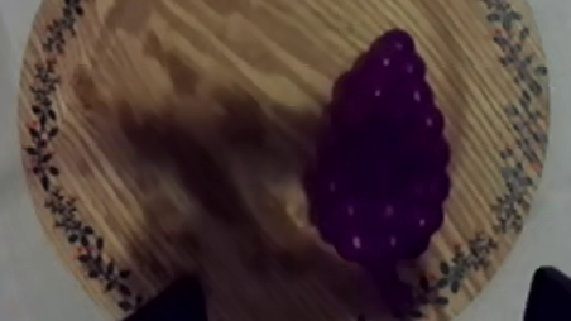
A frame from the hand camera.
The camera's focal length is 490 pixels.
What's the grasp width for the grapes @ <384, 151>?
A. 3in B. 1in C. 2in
A
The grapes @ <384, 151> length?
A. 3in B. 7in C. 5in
C
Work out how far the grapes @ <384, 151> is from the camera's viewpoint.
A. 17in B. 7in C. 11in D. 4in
C
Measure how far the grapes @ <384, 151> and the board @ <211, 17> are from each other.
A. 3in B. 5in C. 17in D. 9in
B
